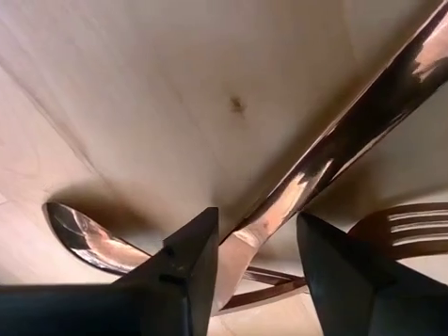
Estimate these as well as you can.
What is the Euclidean distance from the gripper fingertips to the spoon? I need it in millimetres. Answer: 75 millimetres
Alignment to the long copper handle, two components please: lateral and vertical. I need it in millimetres. Answer: 16 millimetres to the right, then 32 millimetres up
What is the depth value of the long copper handle? I need it in millimetres. Answer: 85 millimetres
Say whether the fork is left of the gripper. Answer: no
